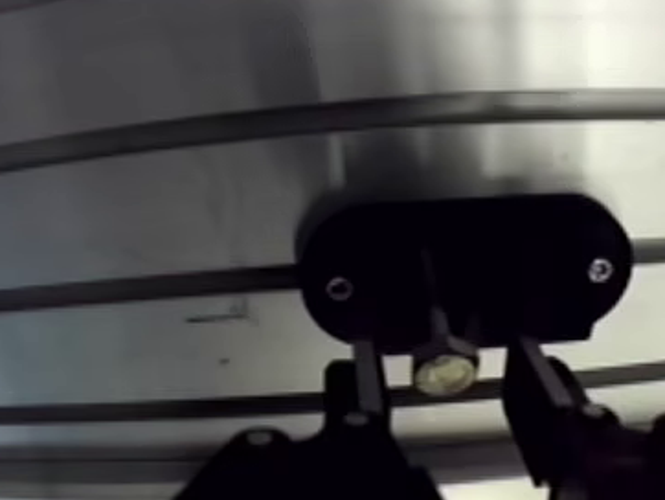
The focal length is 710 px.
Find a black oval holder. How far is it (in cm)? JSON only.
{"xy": [520, 249], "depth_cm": 20.1}
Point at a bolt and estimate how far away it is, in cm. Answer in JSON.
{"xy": [443, 375], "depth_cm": 18.1}
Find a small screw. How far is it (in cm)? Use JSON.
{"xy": [338, 289], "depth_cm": 21.3}
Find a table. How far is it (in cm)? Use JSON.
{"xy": [98, 184], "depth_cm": 20.6}
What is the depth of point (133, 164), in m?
0.204
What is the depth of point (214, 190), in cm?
20.7
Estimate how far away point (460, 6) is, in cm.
17.9
